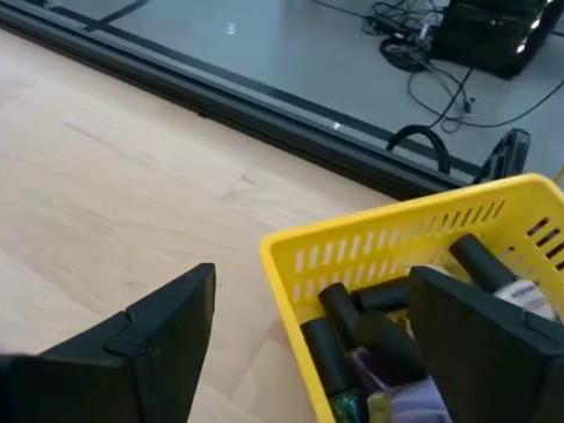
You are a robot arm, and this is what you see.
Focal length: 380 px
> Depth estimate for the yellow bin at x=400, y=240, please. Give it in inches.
7.4in
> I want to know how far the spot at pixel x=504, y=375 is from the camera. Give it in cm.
6.7cm
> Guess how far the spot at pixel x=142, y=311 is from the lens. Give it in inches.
2.9in
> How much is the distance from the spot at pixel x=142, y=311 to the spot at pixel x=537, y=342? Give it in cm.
7.0cm
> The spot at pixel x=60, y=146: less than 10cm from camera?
no
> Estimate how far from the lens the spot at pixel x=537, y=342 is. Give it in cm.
6.2cm
